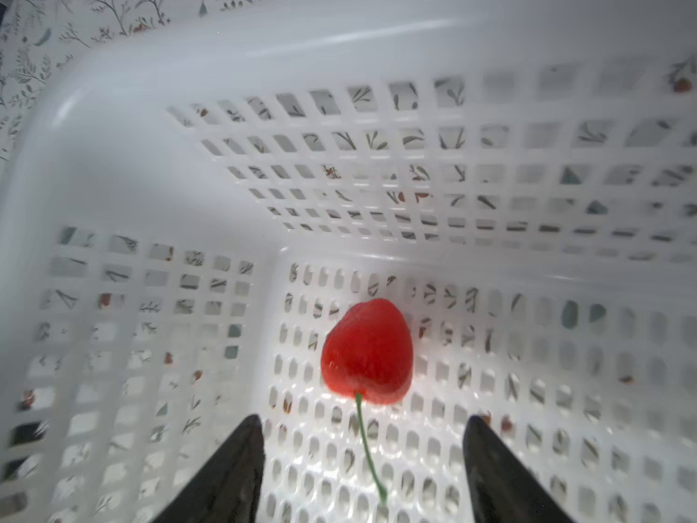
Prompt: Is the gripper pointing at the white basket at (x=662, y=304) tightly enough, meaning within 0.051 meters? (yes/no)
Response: no

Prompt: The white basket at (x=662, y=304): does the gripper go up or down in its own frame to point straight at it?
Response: up

